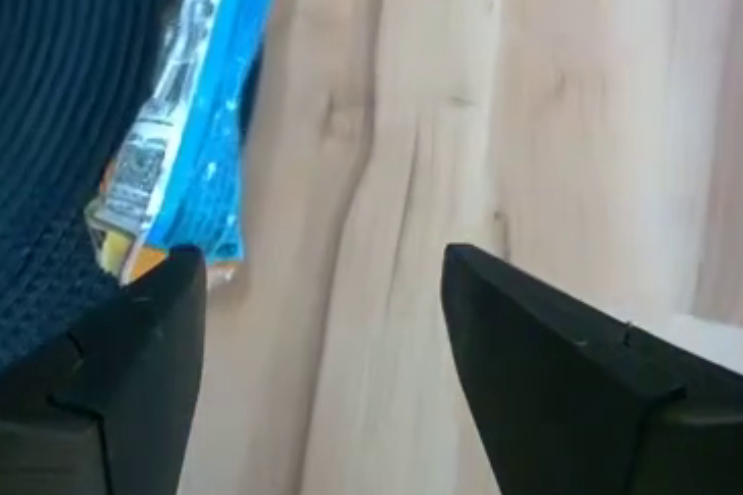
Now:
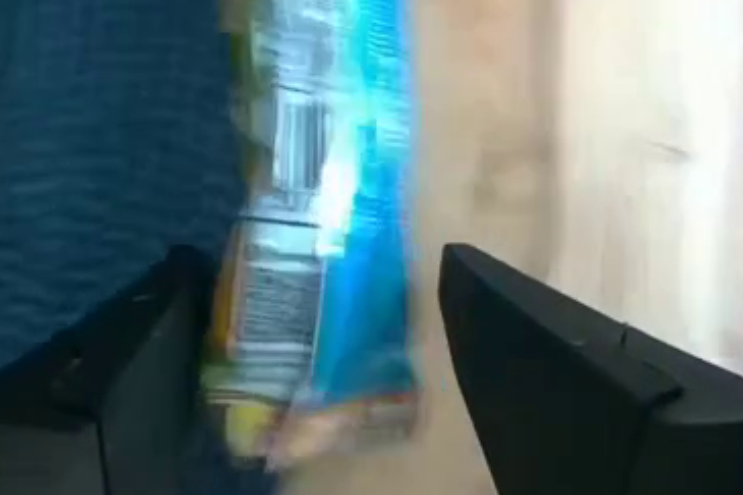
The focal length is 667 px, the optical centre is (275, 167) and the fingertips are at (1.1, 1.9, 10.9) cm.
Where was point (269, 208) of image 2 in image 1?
[147, 113]
